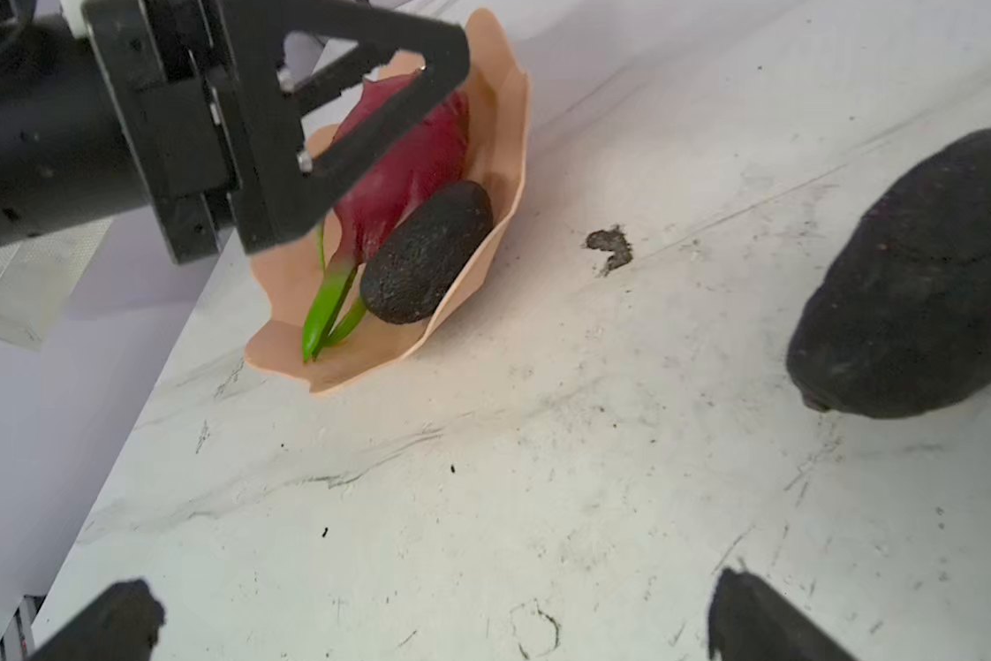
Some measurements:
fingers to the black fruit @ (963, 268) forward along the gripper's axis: 0.084 m
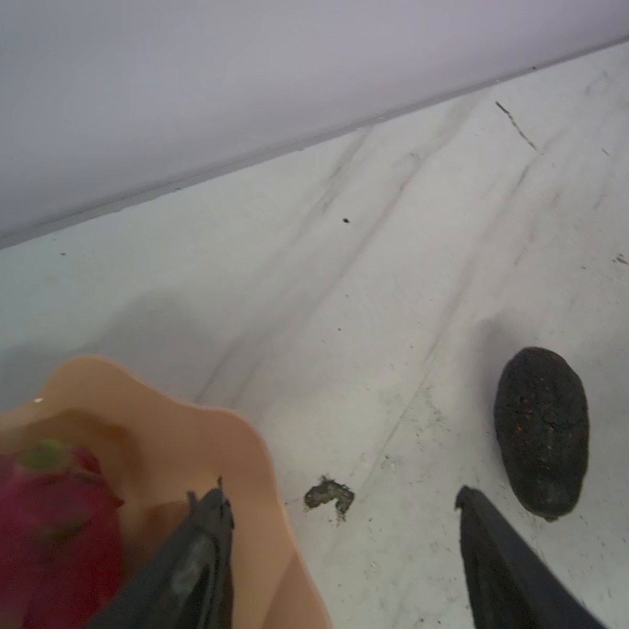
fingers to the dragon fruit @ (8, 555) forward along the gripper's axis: 0.023 m
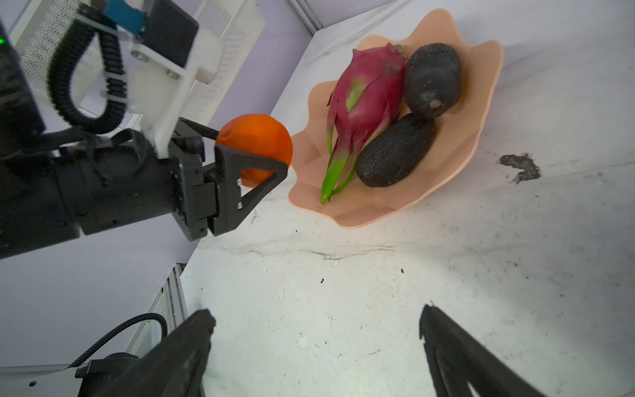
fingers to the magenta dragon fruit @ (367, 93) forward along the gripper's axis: 0.204 m
